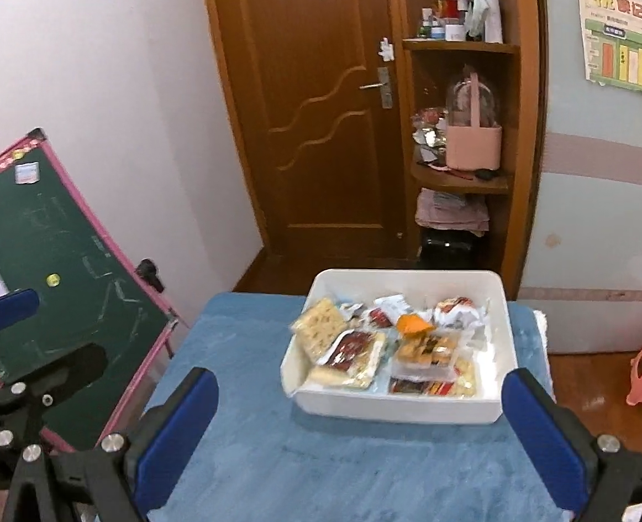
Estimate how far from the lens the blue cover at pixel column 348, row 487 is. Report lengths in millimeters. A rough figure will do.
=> 365 mm
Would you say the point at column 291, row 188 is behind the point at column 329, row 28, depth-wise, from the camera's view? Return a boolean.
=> True
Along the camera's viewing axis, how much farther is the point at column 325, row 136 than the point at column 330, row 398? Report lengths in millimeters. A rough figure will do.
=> 1144 mm
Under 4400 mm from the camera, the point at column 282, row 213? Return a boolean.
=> True
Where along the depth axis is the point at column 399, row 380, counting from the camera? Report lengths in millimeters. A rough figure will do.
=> 442 mm
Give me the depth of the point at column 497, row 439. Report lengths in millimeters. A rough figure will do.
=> 367 mm
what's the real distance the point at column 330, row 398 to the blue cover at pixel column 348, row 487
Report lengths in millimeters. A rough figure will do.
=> 126 mm
